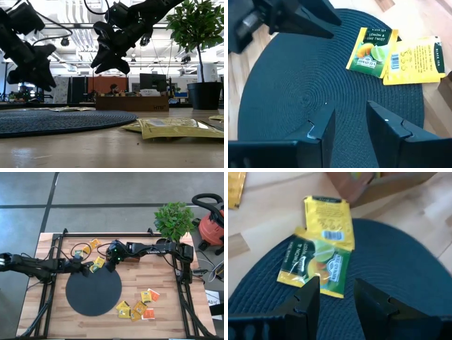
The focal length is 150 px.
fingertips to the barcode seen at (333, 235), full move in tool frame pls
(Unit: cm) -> Left: 0.0 cm / up: 1.6 cm / forward: 9.4 cm
